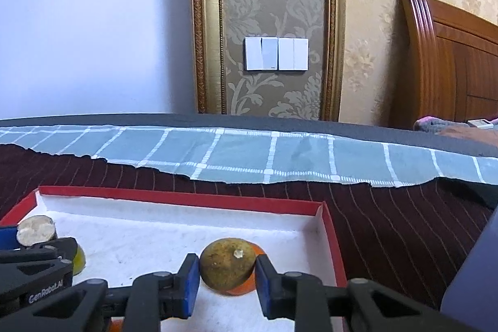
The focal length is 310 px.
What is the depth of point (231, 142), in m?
0.47
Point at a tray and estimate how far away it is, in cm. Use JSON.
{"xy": [330, 246], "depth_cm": 23.6}
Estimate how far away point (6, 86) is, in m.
0.79
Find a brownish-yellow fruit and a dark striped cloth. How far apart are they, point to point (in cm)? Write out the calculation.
Brownish-yellow fruit: pixel (226, 268), depth ≈ 13.3 cm
Dark striped cloth: pixel (400, 229), depth ≈ 28.1 cm
Gap in the image plane ≈ 18.3 cm
Depth gap = 28.1 - 13.3 = 14.8 cm
Distance = √(gap in the image plane² + depth gap²) = √(18.3² + 14.8²) = 23.5 cm
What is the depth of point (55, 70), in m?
0.79
